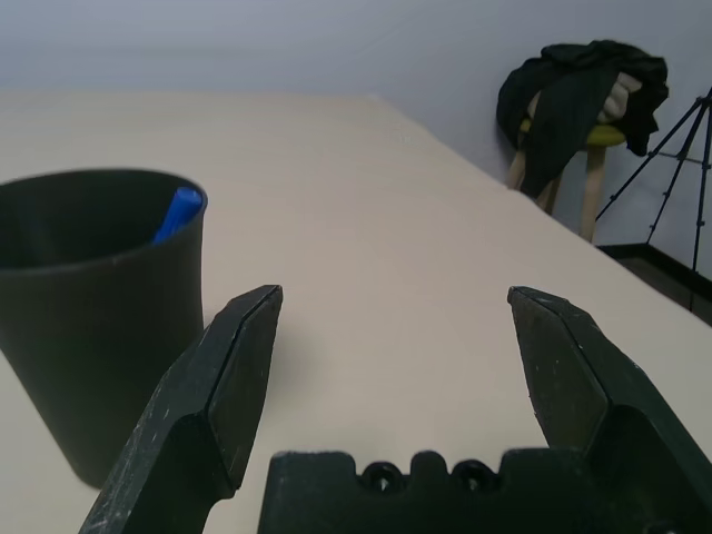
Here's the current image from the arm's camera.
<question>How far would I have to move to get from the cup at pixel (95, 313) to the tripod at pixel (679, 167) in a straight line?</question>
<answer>Roughly 217.2 cm.</answer>
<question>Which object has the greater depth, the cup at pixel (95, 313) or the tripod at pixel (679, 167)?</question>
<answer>That's the tripod.</answer>
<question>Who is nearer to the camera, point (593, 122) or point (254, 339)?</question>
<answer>That's point (254, 339).</answer>
